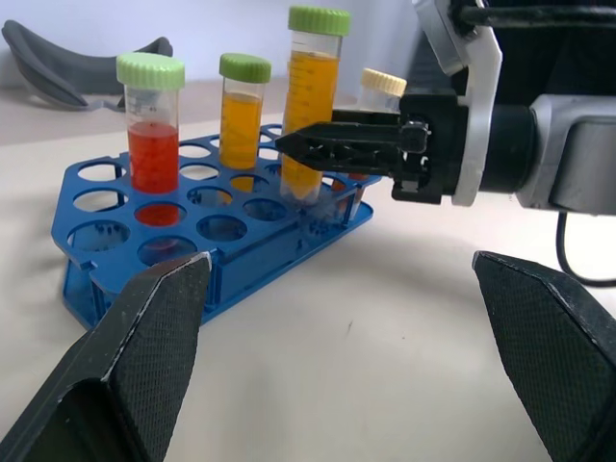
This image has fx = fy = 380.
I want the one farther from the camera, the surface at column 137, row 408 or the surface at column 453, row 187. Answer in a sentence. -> The surface at column 453, row 187 is further away.
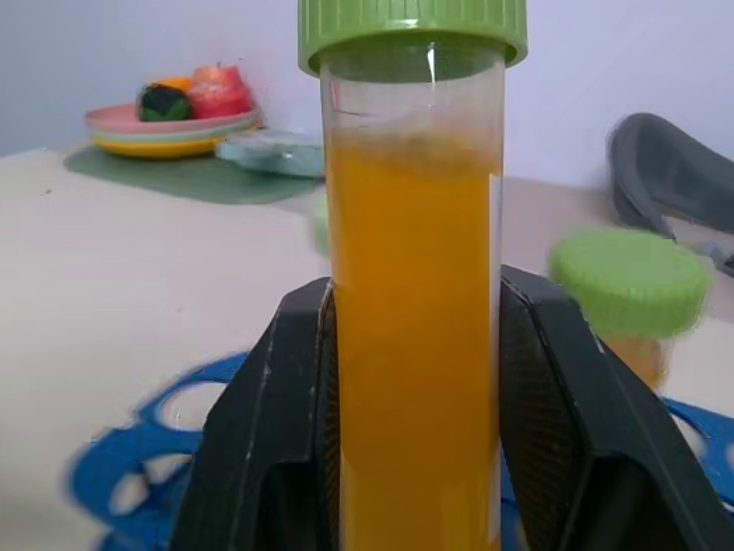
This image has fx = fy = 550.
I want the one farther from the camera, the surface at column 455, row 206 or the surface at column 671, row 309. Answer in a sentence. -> The surface at column 671, row 309 is further away.
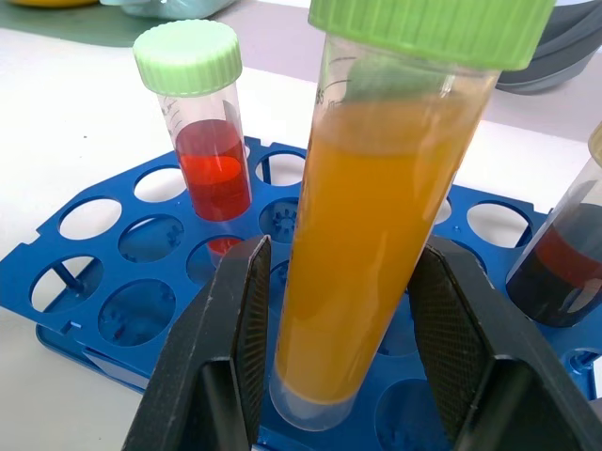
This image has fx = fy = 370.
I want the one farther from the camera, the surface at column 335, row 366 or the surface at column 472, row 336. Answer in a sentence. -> The surface at column 335, row 366 is further away.
